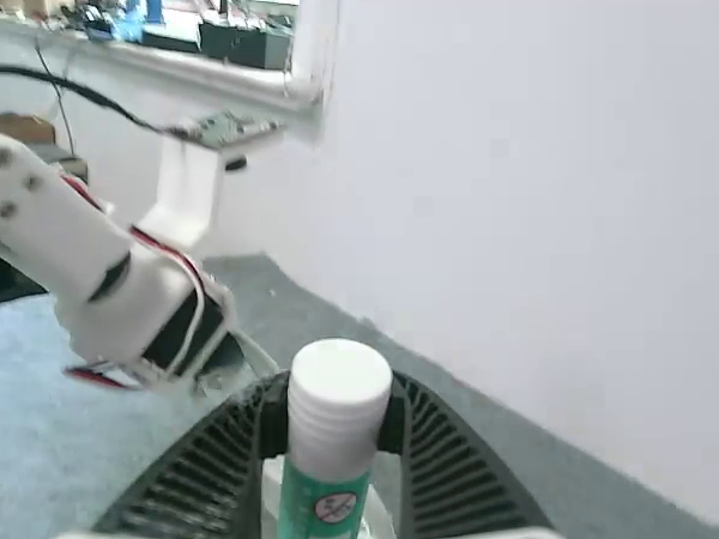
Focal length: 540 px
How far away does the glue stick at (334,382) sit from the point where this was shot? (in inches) 4.4
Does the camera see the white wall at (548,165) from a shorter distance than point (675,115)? no
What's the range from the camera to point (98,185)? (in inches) 50.4
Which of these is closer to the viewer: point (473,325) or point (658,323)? point (658,323)
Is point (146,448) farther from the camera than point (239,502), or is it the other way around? point (146,448)
